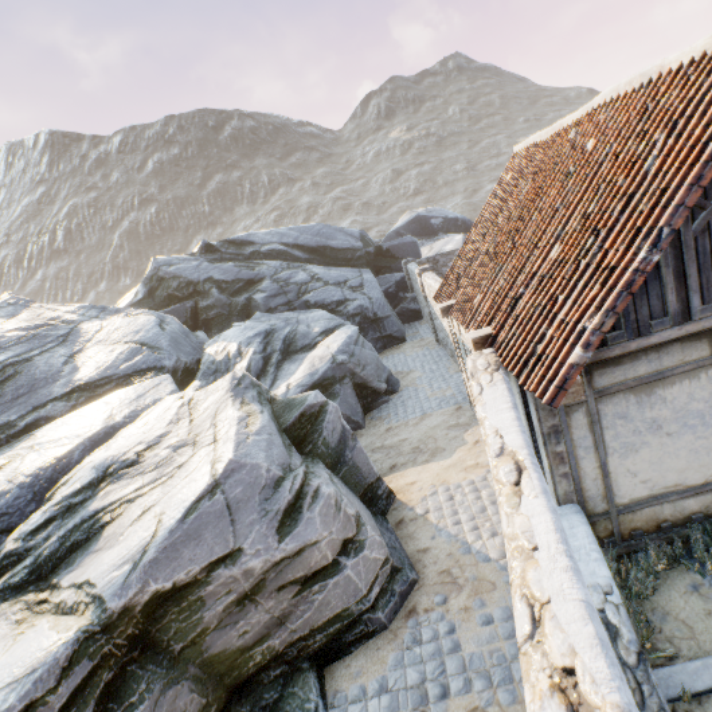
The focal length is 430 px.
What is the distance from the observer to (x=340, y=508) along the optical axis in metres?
5.87

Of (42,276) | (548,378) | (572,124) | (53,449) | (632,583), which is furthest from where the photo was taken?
(42,276)

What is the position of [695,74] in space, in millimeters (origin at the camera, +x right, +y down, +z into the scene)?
(3736, -3101, 4525)

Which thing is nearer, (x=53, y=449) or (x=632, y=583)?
(x=632, y=583)

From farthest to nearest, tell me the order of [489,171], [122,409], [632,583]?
[489,171] → [122,409] → [632,583]

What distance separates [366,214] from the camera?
65.4m

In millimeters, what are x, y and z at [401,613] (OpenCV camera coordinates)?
(657, 3684, 6208)

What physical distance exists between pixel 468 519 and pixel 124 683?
5.28 m

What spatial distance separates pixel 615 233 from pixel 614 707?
14.4 feet

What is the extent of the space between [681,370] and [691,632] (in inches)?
116

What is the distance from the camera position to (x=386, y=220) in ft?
197

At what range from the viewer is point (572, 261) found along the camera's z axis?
17.1 feet

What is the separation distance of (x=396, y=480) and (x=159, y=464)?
16.0 feet

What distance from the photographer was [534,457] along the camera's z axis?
3.71 meters

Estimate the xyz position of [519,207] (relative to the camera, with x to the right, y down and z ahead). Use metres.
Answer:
(3.23, -2.94, 8.31)

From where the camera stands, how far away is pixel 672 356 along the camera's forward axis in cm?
513

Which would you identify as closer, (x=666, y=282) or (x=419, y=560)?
(x=666, y=282)

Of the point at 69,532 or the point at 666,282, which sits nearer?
the point at 666,282

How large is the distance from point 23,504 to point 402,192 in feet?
231

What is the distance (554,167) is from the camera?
24.2 ft

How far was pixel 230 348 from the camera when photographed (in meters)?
15.2

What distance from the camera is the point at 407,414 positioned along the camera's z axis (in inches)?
488

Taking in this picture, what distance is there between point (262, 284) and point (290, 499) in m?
16.5
